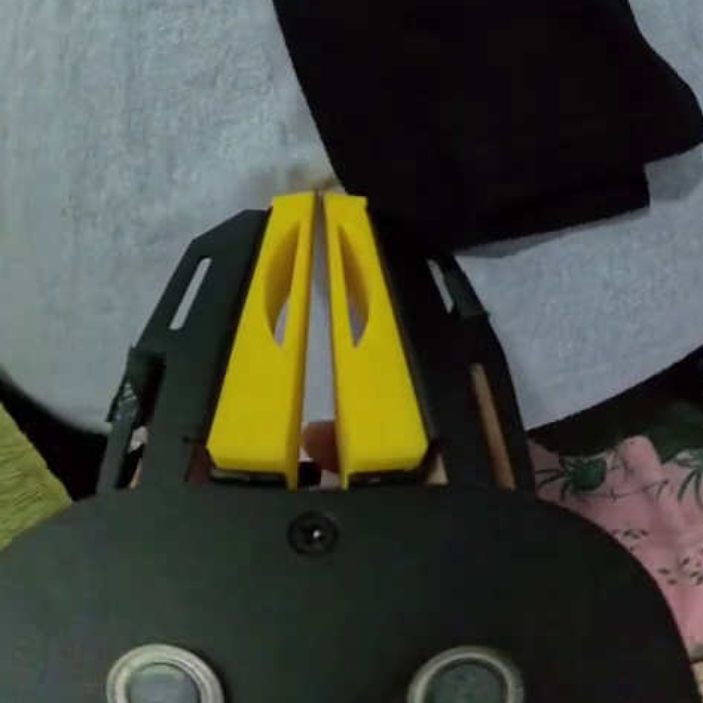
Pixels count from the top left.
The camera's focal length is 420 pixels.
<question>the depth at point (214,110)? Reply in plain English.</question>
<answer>Its depth is about 200mm.</answer>
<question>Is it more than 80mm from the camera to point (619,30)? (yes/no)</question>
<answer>Yes.</answer>
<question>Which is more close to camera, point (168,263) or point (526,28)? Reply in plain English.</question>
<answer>Closer: point (526,28)</answer>
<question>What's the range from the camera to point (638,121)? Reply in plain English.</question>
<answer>Approximately 169mm.</answer>
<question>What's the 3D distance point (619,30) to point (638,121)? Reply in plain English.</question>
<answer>Close to 53mm.</answer>
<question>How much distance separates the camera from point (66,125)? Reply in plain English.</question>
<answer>I'd say 213mm.</answer>
